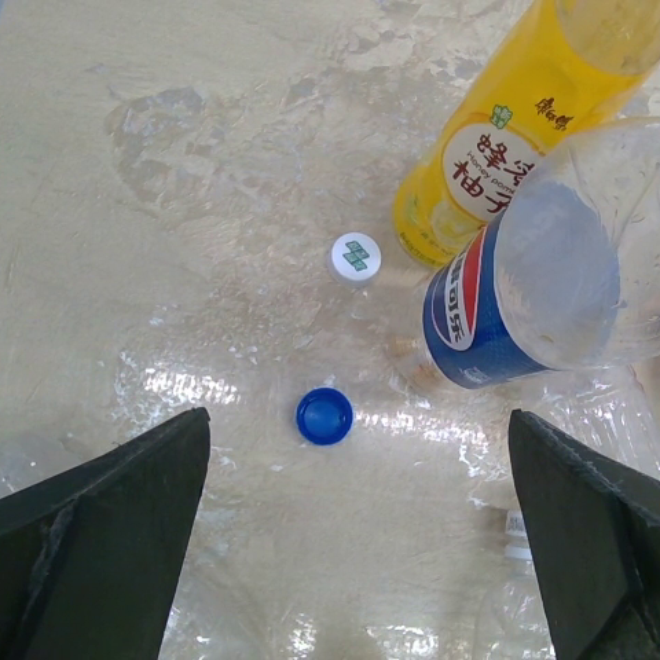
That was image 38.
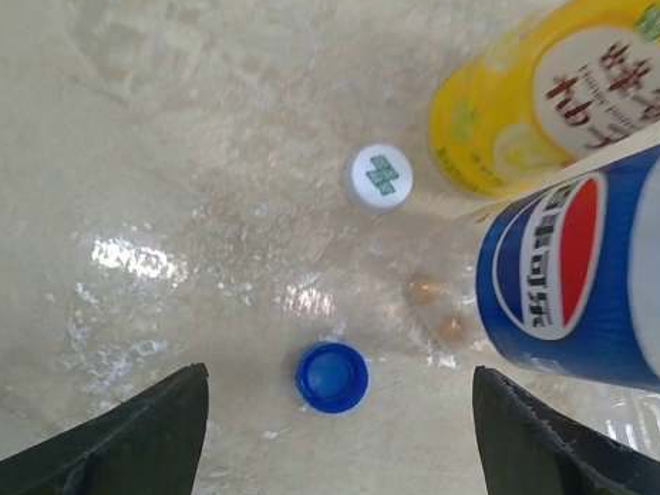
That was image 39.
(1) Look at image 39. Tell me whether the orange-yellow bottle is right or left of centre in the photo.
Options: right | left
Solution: right
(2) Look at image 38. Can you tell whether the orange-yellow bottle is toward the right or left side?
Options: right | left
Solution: right
